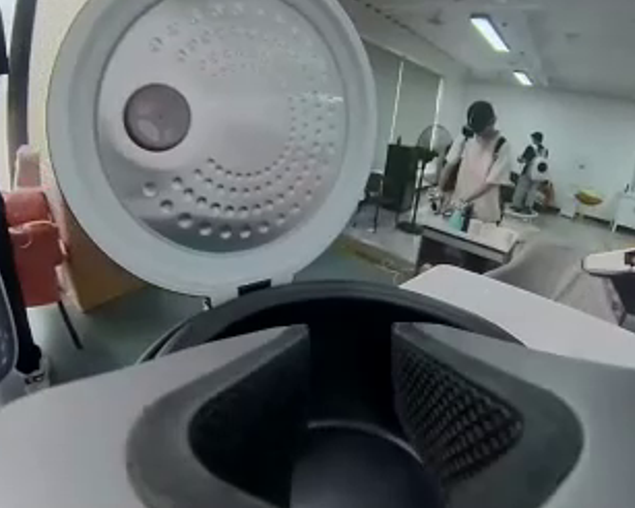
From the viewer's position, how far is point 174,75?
17.8cm

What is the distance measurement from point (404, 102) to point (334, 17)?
5289 millimetres

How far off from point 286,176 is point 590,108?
20.980 ft

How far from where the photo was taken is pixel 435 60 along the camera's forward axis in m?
4.73

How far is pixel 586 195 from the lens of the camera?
4.42m

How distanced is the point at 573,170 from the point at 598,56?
2264 millimetres

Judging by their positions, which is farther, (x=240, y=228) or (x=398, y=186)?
(x=398, y=186)

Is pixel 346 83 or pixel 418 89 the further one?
pixel 418 89

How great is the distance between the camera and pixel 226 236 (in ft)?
0.80

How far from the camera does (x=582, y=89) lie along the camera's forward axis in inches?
149.53

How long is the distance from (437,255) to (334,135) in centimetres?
204.4

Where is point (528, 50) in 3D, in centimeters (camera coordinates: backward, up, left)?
(-333.8, 289.5, -317.0)

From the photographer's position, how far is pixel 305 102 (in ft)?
0.81

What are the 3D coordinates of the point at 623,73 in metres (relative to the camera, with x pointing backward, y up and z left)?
(-2.852, 2.429, -4.633)

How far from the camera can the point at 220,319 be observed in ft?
0.72

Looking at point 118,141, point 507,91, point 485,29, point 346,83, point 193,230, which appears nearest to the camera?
point 118,141

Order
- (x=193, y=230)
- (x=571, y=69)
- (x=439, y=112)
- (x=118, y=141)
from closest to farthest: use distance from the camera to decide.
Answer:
1. (x=118, y=141)
2. (x=193, y=230)
3. (x=571, y=69)
4. (x=439, y=112)

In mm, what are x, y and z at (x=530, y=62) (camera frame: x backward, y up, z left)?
(-3780, 3010, -3556)

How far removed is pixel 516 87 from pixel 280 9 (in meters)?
6.42

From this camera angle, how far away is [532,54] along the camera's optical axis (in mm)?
3427

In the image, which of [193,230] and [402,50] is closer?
[193,230]

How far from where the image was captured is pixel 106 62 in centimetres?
14.7

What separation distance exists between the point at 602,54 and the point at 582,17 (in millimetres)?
1223
